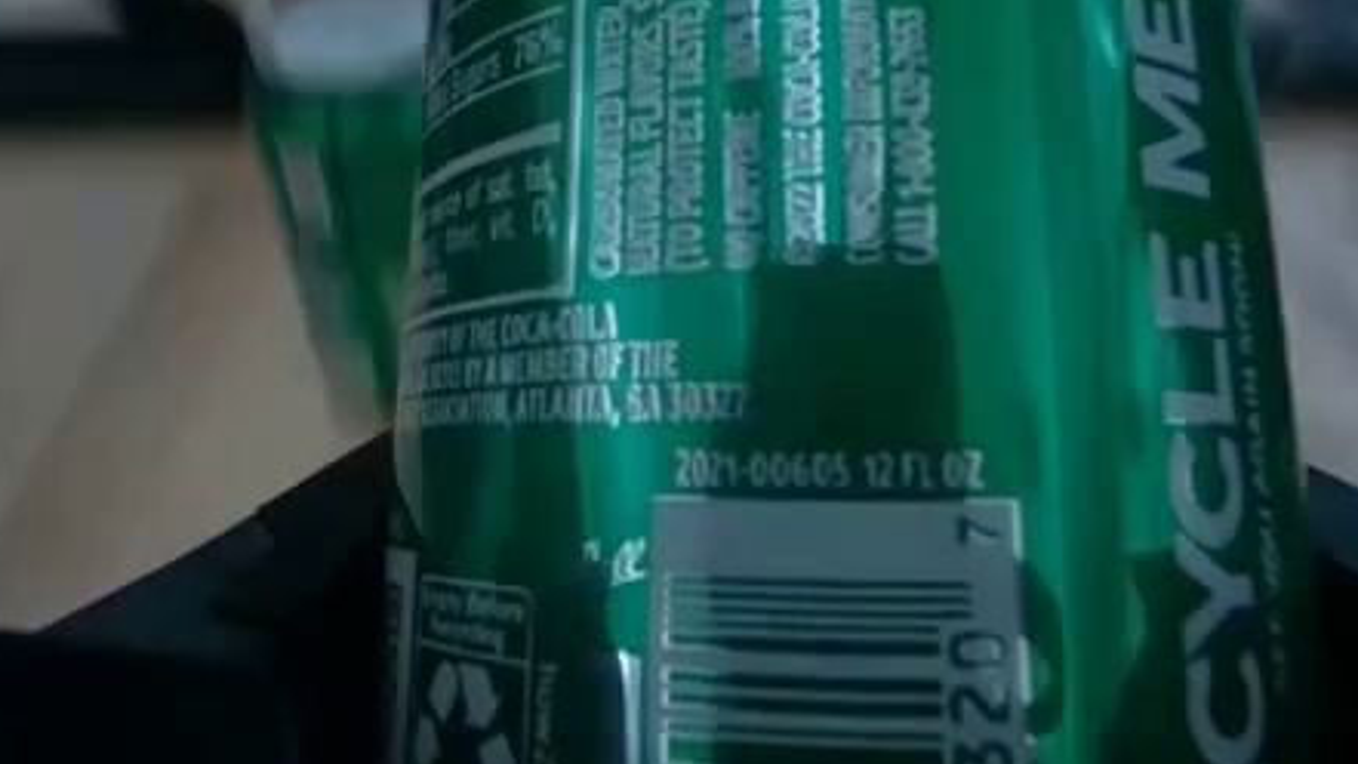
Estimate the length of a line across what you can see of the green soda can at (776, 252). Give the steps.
Actual size ≈ 6.0 cm
Edges: (414, 252), (1270, 252)
Size in the image = 1270 - 414 = 856 px
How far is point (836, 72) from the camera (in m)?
0.06
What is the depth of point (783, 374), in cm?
5.9
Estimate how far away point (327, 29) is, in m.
0.26
